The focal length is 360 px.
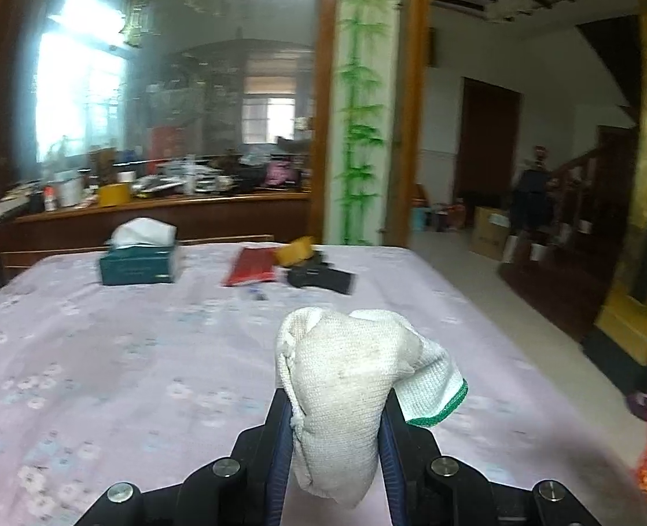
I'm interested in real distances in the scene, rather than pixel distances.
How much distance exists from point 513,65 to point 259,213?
492.8 centimetres

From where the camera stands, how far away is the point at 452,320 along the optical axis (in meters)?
0.47

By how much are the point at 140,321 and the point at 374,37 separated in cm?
101.9

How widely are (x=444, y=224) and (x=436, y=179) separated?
661mm

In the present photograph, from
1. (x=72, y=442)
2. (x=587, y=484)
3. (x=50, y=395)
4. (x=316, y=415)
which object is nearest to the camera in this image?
(x=316, y=415)

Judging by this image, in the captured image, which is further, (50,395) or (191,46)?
(191,46)

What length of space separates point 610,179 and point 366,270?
3279 millimetres

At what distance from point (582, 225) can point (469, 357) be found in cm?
318.7

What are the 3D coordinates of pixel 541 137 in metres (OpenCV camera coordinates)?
(3.135, -1.937, 4.277)

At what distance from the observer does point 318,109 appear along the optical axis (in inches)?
35.28

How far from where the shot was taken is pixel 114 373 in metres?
0.33

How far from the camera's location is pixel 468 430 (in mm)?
273

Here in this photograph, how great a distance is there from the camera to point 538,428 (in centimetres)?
26.3

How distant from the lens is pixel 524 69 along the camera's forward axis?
3.96 metres

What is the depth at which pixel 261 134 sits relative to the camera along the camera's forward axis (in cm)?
101.1

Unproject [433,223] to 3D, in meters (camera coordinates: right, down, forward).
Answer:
(1.356, -0.513, 4.285)

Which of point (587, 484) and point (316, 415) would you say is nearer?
point (316, 415)

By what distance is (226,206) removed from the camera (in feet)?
2.98

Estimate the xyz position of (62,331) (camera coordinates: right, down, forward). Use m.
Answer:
(-0.370, 0.083, 0.399)

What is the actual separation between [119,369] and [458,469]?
14.93 inches

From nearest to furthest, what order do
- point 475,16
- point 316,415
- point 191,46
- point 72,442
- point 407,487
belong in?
point 407,487, point 316,415, point 72,442, point 191,46, point 475,16

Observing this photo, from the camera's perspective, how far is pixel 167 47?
90.0 cm

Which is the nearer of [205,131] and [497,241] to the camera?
[205,131]
